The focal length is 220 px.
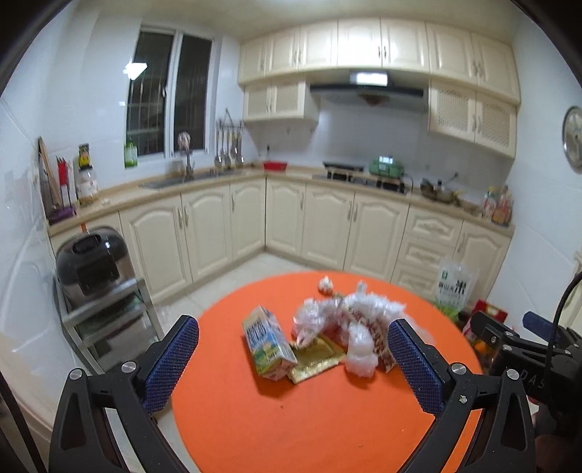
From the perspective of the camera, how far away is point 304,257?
224.1 cm

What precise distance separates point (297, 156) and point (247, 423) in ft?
8.409

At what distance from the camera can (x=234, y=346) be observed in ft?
1.668

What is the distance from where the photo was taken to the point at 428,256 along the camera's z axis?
4.980ft

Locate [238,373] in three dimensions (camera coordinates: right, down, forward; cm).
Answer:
(-12.0, 25.6, 44.2)

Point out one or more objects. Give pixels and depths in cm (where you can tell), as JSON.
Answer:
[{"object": "small crumpled wad", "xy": [326, 284]}, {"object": "rectangular printed drink carton", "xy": [269, 344]}, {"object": "flat glossy gold foil wrapper", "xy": [317, 360], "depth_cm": 48.3}]

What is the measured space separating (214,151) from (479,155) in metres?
2.505

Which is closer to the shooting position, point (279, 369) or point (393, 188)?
point (279, 369)

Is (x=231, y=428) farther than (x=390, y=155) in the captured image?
No

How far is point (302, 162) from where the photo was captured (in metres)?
2.468

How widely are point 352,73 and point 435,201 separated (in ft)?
4.138

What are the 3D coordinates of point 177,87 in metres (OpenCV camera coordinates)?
(-1.078, -1.528, 1.542)

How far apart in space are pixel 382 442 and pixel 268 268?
6.020 feet

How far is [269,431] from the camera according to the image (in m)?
0.328

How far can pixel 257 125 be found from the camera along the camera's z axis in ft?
7.922

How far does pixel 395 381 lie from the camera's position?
0.428m

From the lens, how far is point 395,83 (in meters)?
1.446

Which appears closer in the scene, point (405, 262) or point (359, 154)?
point (405, 262)
